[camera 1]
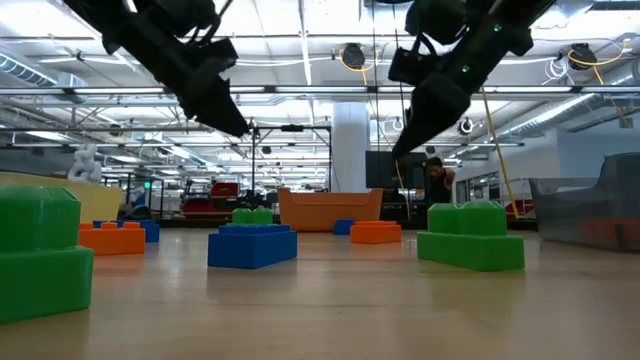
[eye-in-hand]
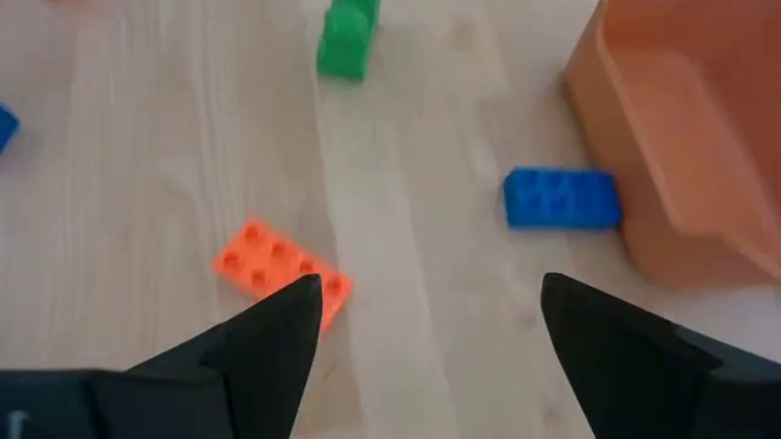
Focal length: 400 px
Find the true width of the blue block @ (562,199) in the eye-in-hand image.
~3.5 centimeters.
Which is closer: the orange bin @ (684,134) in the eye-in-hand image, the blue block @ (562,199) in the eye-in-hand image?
The blue block.
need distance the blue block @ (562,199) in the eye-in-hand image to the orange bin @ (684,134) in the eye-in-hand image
~13.5 centimeters.
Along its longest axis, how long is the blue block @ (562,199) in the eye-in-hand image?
~6.7 centimeters.
